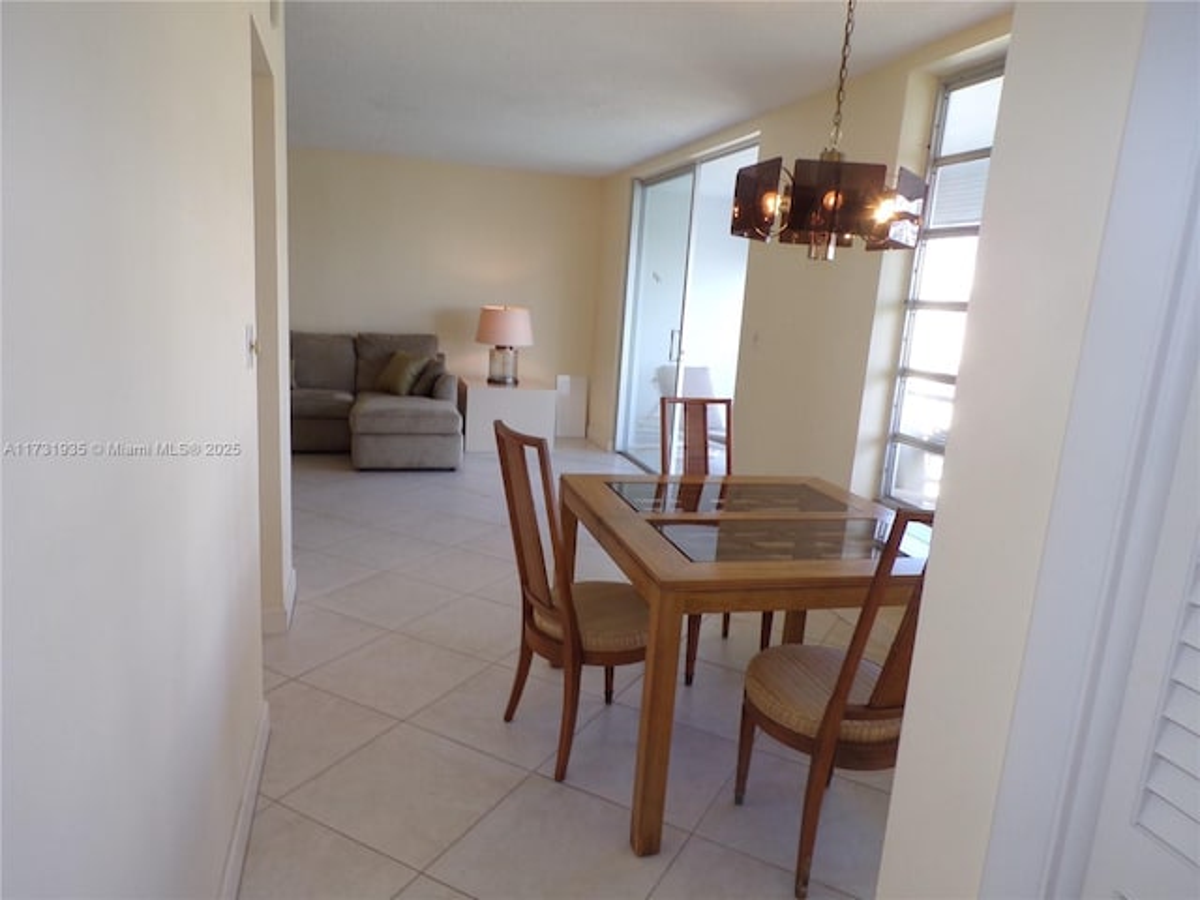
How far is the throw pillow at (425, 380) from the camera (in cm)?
599.6
